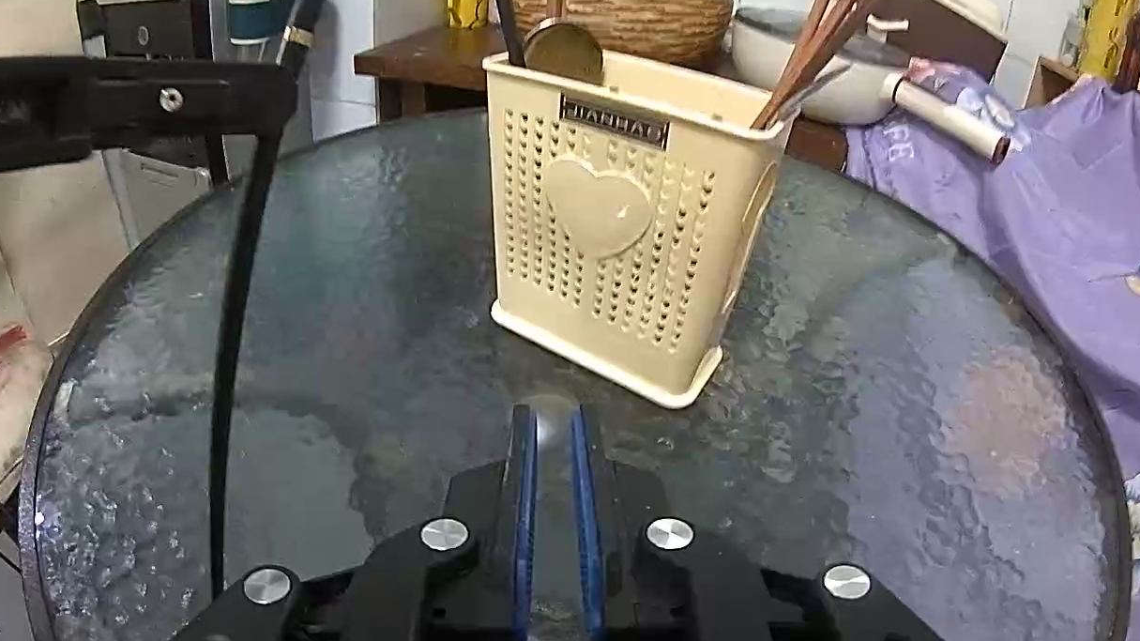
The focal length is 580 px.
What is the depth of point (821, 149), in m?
0.723
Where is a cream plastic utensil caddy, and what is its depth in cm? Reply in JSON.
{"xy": [635, 184], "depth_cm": 24.8}
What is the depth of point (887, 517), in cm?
23.8
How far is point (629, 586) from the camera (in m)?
0.075
